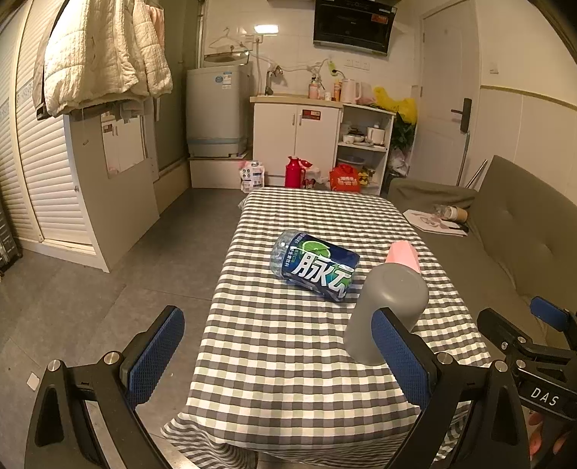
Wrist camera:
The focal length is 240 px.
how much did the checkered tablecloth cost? can't tell from the photo
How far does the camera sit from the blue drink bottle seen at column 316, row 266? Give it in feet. Approximately 0.9 feet.
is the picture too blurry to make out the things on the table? no, it's pretty sharp
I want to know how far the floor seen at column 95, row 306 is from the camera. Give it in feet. Approximately 2.5 feet.
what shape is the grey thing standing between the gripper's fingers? roughly a cylinder
